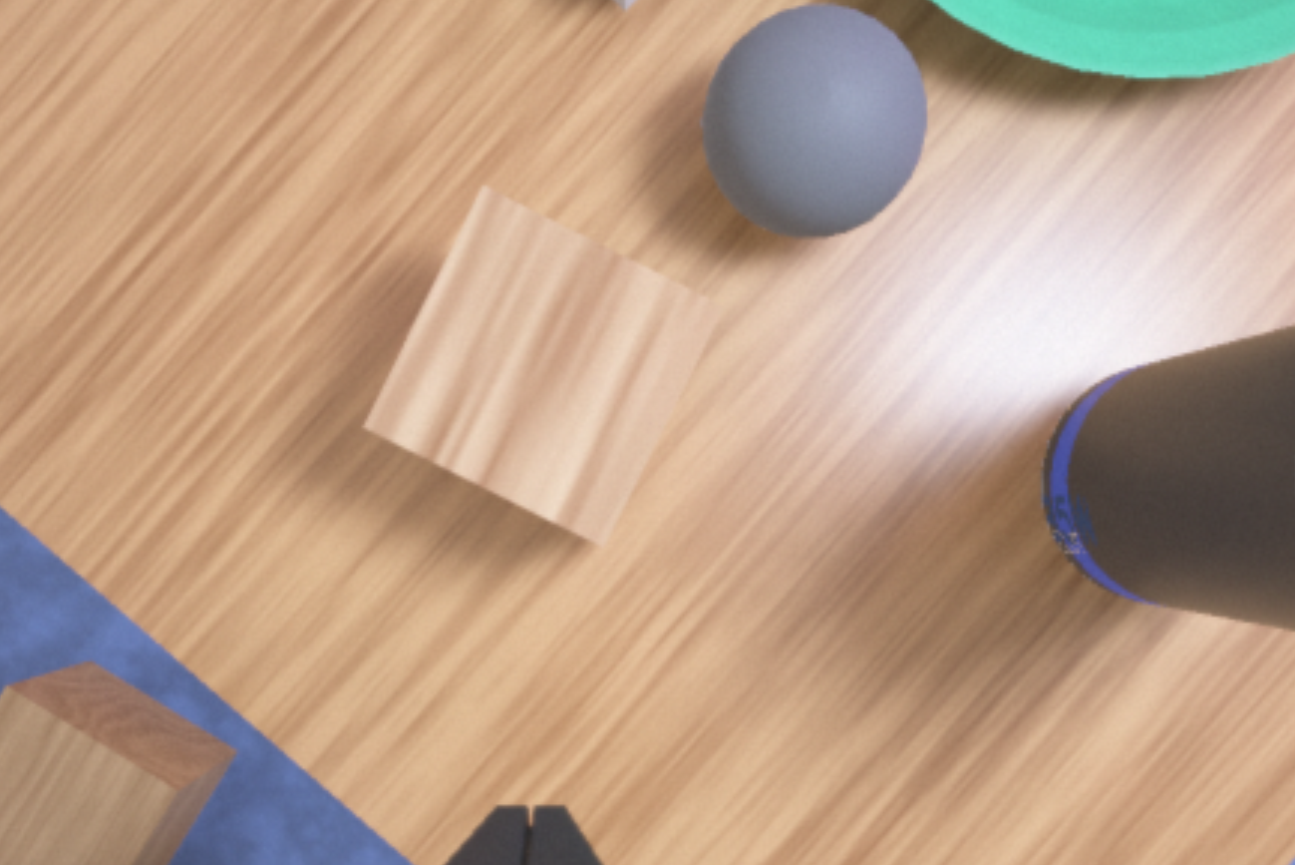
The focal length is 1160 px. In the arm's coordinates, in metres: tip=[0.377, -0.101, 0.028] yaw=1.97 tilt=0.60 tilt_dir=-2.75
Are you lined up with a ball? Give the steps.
Ball: at (814, 121)
Going straight down, the gripper lands at: (570, 680)
Offset right in the picture ≈ 0.046 m
Offset up in the picture ≈ 0.111 m
Picture right, in the arm's axes = (cos(yaw), sin(yaw)) = (cos(1.97), sin(1.97)) = (-0.389, 0.921)
Picture up, in the arm's axes = (-sin(yaw), cos(yaw)) = (-0.921, -0.389)
Move = offset right * picture right + offset up * picture up = 0.046 * (-0.389, 0.921) + 0.111 * (-0.921, -0.389) = (-0.120, -0.001) m
Target = tip + move = (0.377, -0.101) + (-0.120, -0.001) = (0.257, -0.102) m
Length of the move = sqrt((-0.120)^2 + (-0.001)^2) = 0.120 m
Lined up (within 0.02 m)? 0.120 >= 0.02, so no
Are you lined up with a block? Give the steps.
Block: at (542, 366)
Going straight down, the gripper lands at: (570, 680)
Offset right in the picture ≈ -0.004 m
Offset up in the picture ≈ 0.065 m
Picture right, in the arm's axes = (cos(yaw), sin(yaw)) = (cos(1.97), sin(1.97)) = (-0.389, 0.921)
Picture up, in the arm's axes = (-sin(yaw), cos(yaw)) = (-0.921, -0.389)
Move = offset right * picture right + offset up * picture up = -0.004 * (-0.389, 0.921) + 0.065 * (-0.921, -0.389) = (-0.058, -0.029) m
Target = tip + move = (0.377, -0.101) + (-0.058, -0.029) = (0.319, -0.130) m
Length of the move = sqrt((-0.058)^2 + (-0.029)^2) = 0.065 m
Lined up (within 0.02 m)? 0.065 >= 0.02, so no
